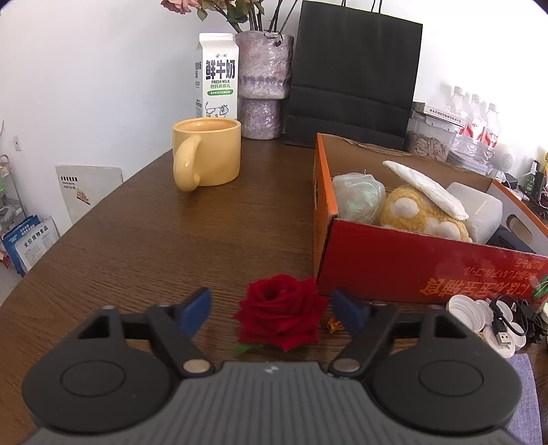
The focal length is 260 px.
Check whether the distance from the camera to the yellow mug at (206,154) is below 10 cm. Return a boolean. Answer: False
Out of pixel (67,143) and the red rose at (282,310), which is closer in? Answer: Looks like the red rose at (282,310).
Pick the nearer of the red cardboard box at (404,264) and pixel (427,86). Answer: The red cardboard box at (404,264) is in front.
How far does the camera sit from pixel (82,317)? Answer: Pixel (82,317) sits about 14.6 cm away.
